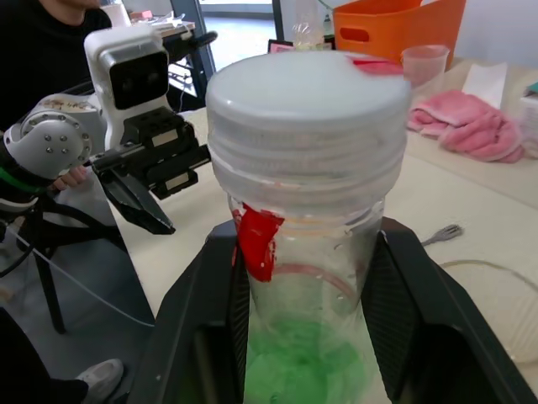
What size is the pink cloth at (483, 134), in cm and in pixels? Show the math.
Physical size ≈ 15.8 cm
Edges: (425, 102), (521, 156)
Size in the image = √((521 − 425)² + (156 − 102)²) = 110 px
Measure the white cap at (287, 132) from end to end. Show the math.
Physical size ≈ 3.6 cm
Edges: (209, 132), (405, 132)
Size in the image = 405 − 209 = 196 px
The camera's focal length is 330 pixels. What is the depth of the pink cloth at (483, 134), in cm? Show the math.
Depth = focal length × physical size / size in the image = 330 × 15.8 / 110 = 47.4 cm
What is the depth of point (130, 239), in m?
0.412
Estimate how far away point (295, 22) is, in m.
0.660
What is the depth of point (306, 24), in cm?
65.0
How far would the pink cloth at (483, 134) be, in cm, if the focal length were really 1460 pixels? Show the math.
Depth = focal length × physical size / size in the image = 1460 × 15.8 / 110 = 209.7 cm
